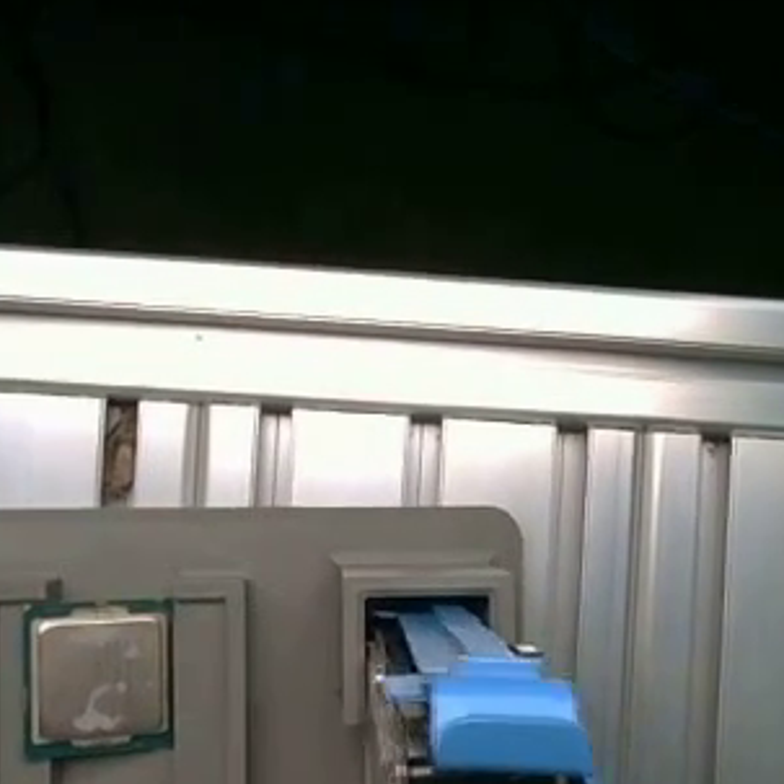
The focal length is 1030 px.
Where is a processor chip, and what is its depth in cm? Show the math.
Location: (97, 655)
Endpoints: (98, 604), (98, 754)
Apparent size = 754 - 604 = 150 px
Physical size ≈ 3.7 cm
Distance from the camera = focal length * physical size / apparent size = 1030 * 3.7 / 150 = 25.4 cm
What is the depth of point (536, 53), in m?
1.113
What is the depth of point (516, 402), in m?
0.276
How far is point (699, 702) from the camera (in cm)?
27.8
